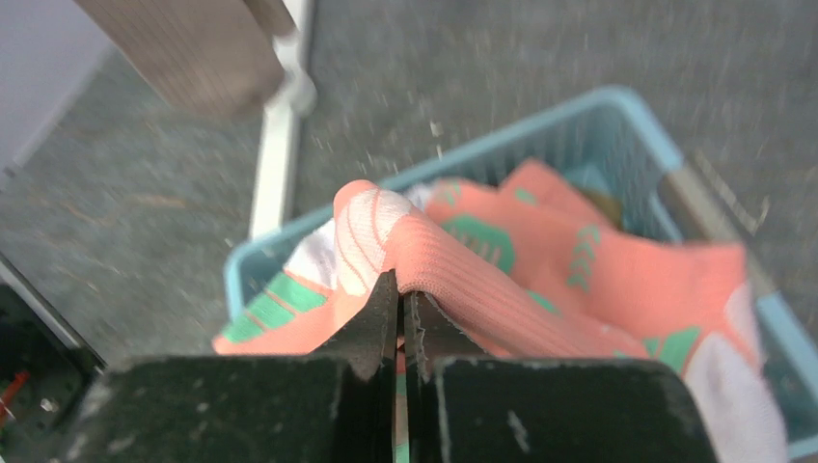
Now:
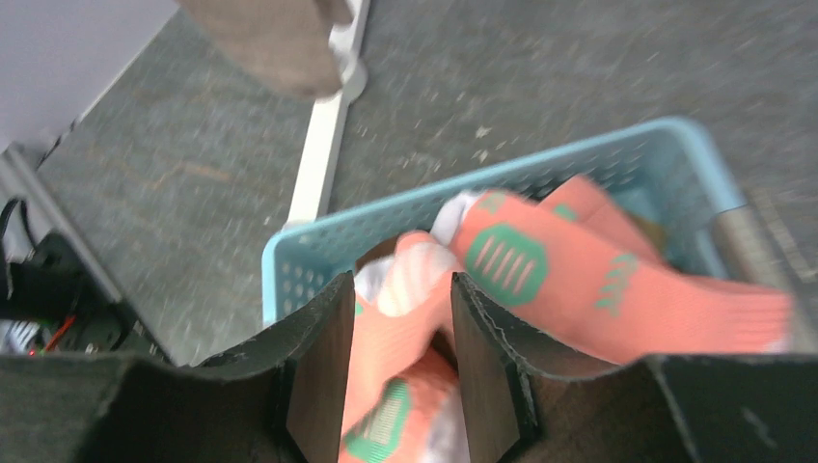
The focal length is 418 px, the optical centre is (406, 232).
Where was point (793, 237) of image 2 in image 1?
[735, 193]
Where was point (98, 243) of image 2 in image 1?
[50, 290]
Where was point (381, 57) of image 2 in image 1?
[329, 70]
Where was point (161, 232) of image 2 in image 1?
[118, 270]
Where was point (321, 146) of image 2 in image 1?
[276, 160]
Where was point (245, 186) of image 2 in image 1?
[202, 211]
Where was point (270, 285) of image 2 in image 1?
[237, 304]
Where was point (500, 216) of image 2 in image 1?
[460, 204]
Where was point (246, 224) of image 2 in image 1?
[207, 248]
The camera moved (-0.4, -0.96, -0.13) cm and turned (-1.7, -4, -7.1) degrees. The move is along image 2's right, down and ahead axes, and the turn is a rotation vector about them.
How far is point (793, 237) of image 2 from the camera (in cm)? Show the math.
Same point in image 1: (735, 193)
Lens distortion: small
Corrected for the turn = (735, 193) rotated by (1.7, 4, 7.1) degrees = (789, 223)
Disparity in y = 223 - 237 = -14 px
Pixels from centre = 223 - 232 = -9 px
Depth = (focal length * move down - pixels from centre * move ahead) / disparity = (418 * (-0.96) - (-9) * (-0.13)) / (-14) = (-401.28 - 1.17) / (-14) = -402.45 / (-14) = 28.7 cm
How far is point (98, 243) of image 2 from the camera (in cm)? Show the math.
Same point in image 1: (50, 290)
Lens distortion: small
Corrected for the turn = (50, 290) rotated by (1.7, 4, 7.1) degrees = (95, 234)
Disparity in y = 234 - 243 = -9 px, too small to triangulate
Depth by eye ~ 48.5 cm
